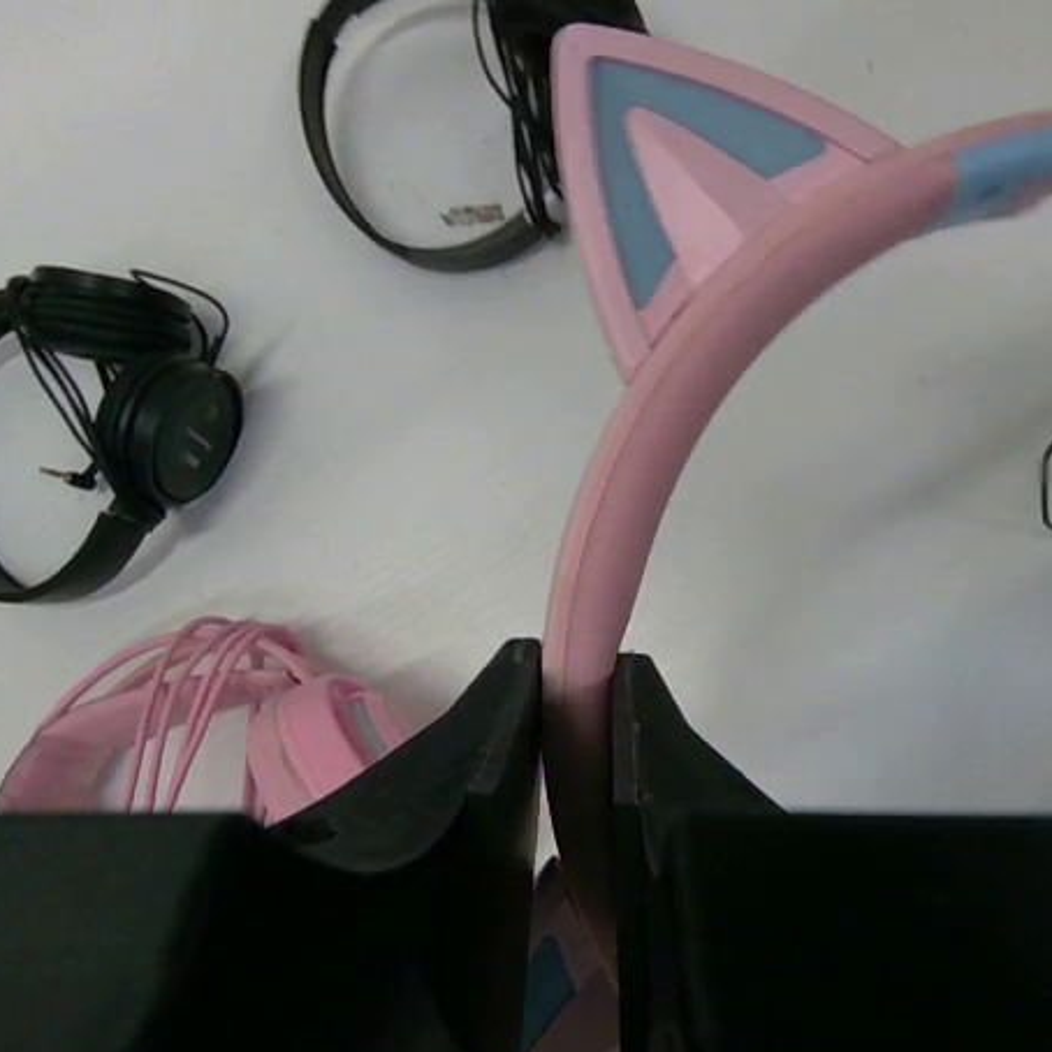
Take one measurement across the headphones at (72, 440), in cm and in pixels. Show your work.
Physical span ~ 14.6 cm
Endpoints: (72, 269), (72, 598)
Span in pixels = 598 - 269 = 329 px
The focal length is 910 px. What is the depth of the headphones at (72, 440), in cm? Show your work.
Distance = focal length * physical span / span in pixels = 910 * 14.6 / 329 = 40.4 cm
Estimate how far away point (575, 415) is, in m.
0.425
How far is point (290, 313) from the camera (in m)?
0.448
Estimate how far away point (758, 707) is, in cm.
39.6
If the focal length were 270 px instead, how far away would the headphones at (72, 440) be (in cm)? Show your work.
Distance = focal length * physical span / span in pixels = 270 * 14.6 / 329 = 12.0 cm
